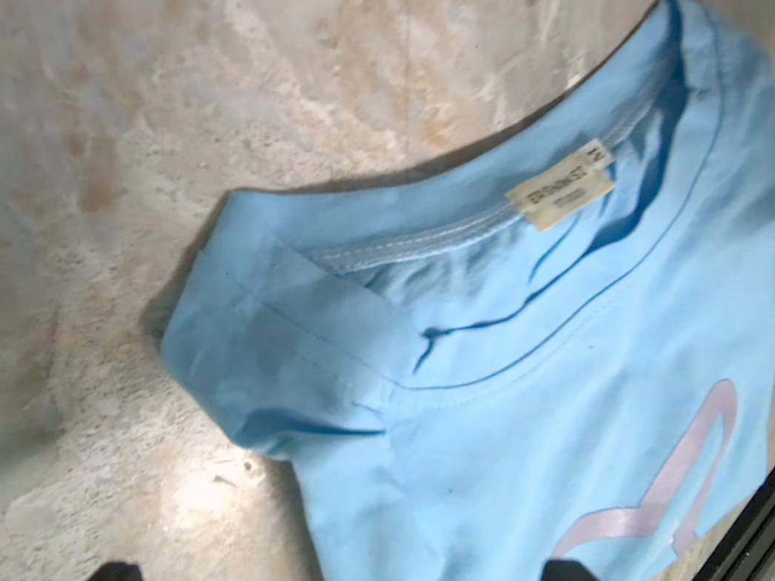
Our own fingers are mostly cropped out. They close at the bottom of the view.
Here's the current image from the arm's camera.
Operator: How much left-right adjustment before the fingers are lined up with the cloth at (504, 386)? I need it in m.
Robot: right by 0.054 m
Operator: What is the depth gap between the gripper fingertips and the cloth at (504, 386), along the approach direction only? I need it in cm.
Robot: 7.3 cm
